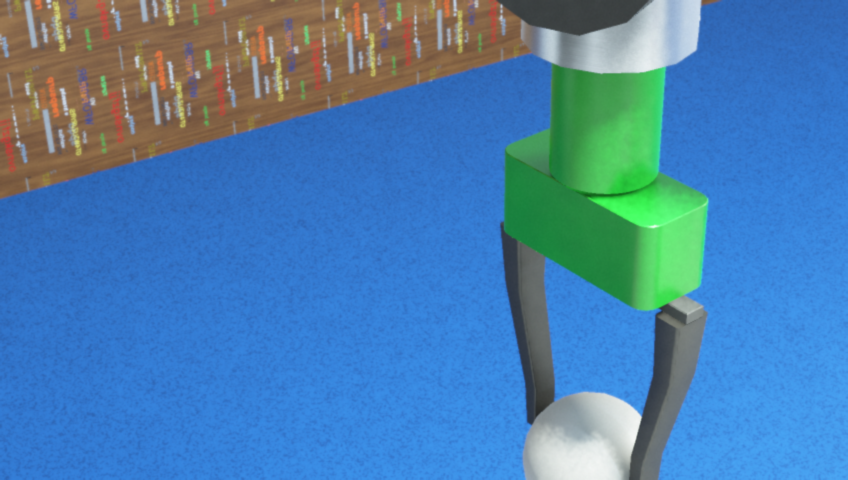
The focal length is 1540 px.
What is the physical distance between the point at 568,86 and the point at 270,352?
2187 millimetres

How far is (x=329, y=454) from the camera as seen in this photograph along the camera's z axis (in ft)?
8.311

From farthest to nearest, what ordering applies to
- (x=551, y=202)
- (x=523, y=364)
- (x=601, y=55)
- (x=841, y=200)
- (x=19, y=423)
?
1. (x=841, y=200)
2. (x=19, y=423)
3. (x=523, y=364)
4. (x=551, y=202)
5. (x=601, y=55)

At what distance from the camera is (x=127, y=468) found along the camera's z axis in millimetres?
2514

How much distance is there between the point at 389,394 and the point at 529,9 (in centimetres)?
210.2

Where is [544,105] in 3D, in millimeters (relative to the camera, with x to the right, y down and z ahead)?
(286, -319, 3648)

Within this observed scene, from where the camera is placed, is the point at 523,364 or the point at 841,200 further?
the point at 841,200

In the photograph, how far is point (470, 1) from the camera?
12.281 ft

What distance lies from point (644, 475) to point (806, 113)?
298.2 centimetres

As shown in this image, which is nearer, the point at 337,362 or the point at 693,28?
the point at 693,28

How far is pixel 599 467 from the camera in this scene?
73.6cm

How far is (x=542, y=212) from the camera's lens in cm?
69.7

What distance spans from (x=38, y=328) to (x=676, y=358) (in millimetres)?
2355

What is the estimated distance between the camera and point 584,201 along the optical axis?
67.0 centimetres

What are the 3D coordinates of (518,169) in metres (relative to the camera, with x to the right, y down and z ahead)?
(0.043, -0.032, 0.700)

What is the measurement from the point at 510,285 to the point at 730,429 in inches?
74.38

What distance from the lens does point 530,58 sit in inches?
152.90

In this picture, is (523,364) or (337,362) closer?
(523,364)

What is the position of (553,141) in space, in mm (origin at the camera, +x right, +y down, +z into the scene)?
(56, -43, 670)

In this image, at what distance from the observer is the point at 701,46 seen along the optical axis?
12.869ft

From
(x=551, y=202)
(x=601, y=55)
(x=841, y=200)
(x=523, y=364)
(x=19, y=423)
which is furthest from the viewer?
(x=841, y=200)

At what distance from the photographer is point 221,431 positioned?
2.593 metres

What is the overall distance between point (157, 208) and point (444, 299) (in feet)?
2.337
